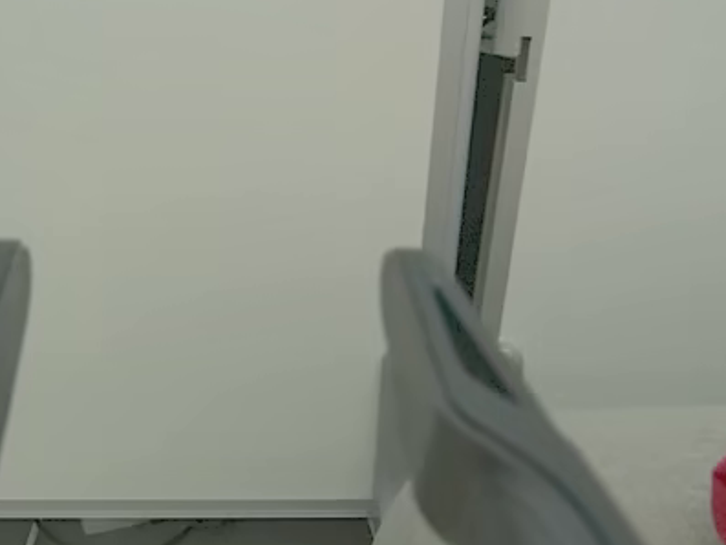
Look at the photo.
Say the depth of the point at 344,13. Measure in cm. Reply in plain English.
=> Depth: 65.9 cm.
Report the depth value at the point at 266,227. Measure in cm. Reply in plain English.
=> Maybe 71.9 cm.
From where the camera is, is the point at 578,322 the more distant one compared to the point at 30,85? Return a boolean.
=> true
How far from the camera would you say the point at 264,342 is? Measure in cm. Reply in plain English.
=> Depth: 76.0 cm.
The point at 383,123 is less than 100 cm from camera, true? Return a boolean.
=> true
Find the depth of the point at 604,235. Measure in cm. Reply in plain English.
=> Estimated at 76.6 cm.
